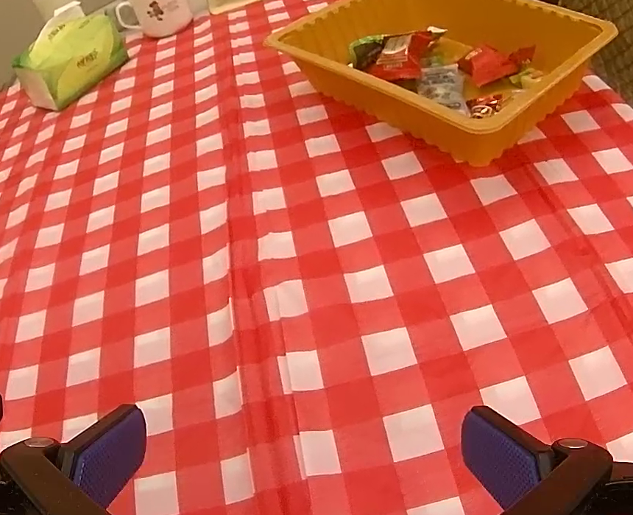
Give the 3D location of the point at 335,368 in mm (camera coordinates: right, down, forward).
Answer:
(11, 66, 323)

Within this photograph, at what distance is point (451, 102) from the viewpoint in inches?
17.61

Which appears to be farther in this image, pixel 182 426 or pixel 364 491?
pixel 182 426

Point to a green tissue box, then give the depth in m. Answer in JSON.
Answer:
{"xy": [73, 58], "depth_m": 0.654}

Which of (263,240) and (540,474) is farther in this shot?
(263,240)

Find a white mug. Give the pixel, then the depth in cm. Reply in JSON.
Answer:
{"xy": [158, 6], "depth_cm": 72.0}

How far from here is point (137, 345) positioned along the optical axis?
1.217ft

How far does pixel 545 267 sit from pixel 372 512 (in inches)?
7.53

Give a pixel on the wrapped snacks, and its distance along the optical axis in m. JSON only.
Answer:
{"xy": [415, 62], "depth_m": 0.473}

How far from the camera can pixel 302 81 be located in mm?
565

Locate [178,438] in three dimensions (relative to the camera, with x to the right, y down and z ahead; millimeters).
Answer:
(-83, 109, 313)

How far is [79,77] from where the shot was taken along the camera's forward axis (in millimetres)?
673

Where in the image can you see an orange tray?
(519, 124)

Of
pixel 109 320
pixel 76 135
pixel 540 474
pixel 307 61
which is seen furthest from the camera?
pixel 76 135

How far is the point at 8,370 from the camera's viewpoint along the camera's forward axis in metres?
0.378

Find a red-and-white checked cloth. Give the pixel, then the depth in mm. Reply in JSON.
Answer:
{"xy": [269, 242], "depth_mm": 406}

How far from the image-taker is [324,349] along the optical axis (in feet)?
1.092

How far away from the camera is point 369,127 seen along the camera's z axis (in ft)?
1.585

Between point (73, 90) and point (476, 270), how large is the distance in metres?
0.587

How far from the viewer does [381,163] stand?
445 mm

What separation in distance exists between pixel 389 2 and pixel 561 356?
1.449ft

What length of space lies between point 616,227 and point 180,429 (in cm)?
32.3
